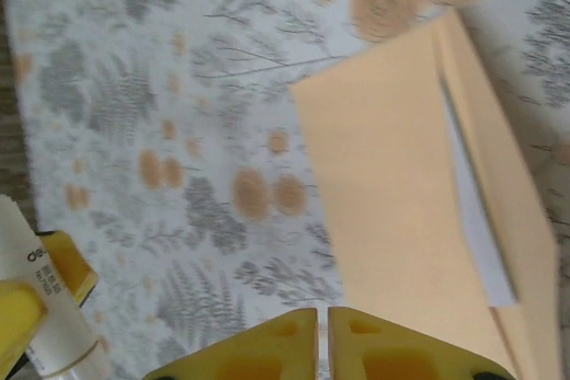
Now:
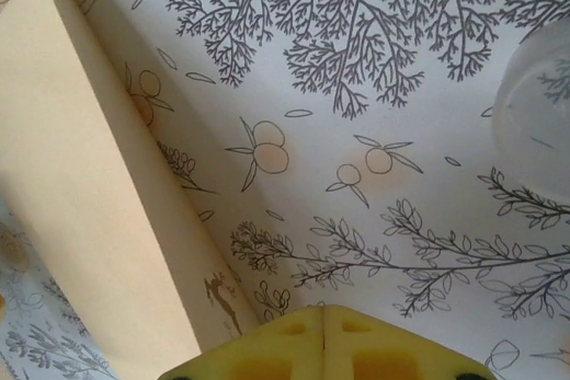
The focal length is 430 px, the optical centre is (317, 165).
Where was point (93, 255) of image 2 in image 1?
[377, 206]
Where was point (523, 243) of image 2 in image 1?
out of view
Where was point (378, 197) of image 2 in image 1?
out of view
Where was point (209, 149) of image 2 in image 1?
[518, 144]
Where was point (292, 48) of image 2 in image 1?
out of view
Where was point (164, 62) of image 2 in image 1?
[505, 88]
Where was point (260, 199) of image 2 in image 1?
[546, 180]
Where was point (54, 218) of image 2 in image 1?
[352, 176]
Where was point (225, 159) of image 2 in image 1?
[528, 151]
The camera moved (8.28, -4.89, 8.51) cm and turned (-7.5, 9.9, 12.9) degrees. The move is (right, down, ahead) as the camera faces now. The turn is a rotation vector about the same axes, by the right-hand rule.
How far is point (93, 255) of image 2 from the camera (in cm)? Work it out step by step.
Same point in image 1: (377, 206)
Lens distortion: small
Corrected for the turn = (377, 206) rotated by (7.5, -9.9, -12.9) degrees = (304, 144)
Disparity in x = 304 - 93 = 211 px
Pixels from centre = 304 - 317 = -13 px
Depth = (focal length · move right - pixels from centre · move ahead) / disparity = (430 · 8.28 - (-13) · 8.51) / 211 = (3560.4 - (-110.63)) / 211 = 3671.03 / 211 = 17.4 cm
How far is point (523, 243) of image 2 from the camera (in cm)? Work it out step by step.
Same point in image 1: out of view, so can't triangulate
Depth ≈ 9.3 cm
